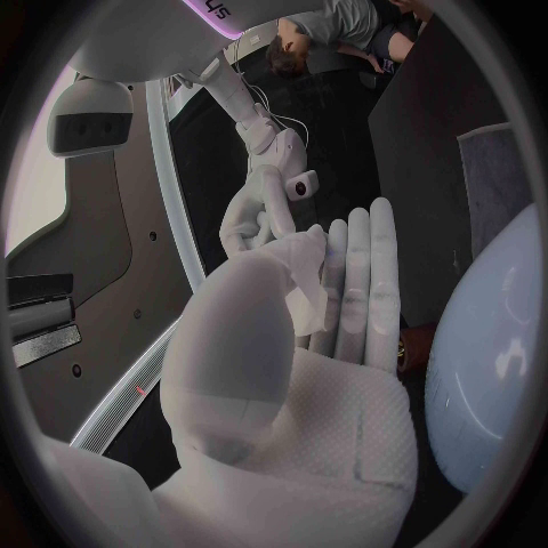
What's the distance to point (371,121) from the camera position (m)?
About 0.388 metres from the camera.
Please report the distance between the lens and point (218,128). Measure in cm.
Approximately 104.0 centimetres.
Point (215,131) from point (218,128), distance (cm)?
They're about 4.4 centimetres apart.
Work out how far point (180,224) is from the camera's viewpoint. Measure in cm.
I'd say 145.5 centimetres.
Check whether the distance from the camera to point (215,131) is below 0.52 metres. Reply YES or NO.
NO
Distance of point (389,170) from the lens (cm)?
That's 38.5 centimetres.
